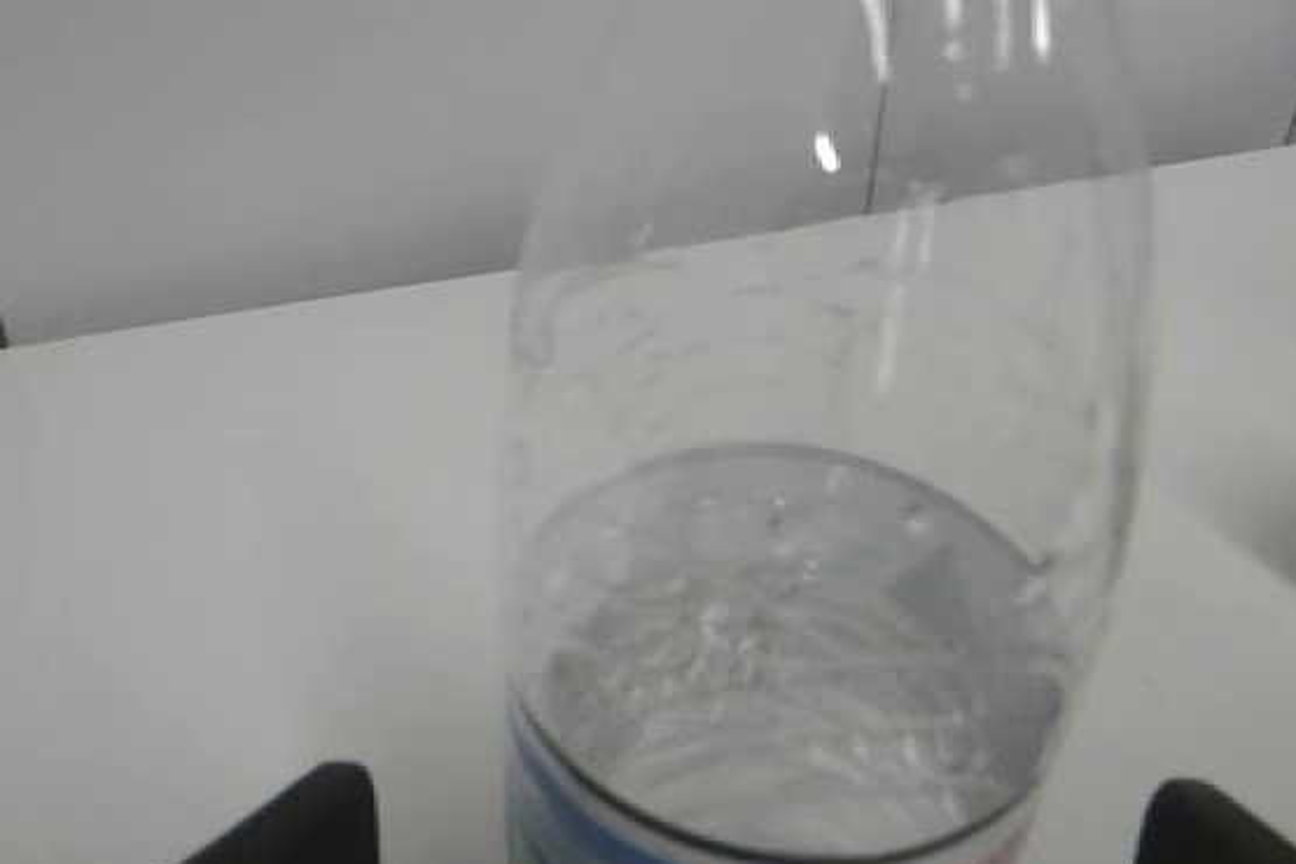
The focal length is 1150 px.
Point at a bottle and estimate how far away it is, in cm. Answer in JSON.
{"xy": [832, 290], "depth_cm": 47.8}
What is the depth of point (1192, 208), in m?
0.58
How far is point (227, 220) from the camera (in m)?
0.42
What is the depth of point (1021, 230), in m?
0.55
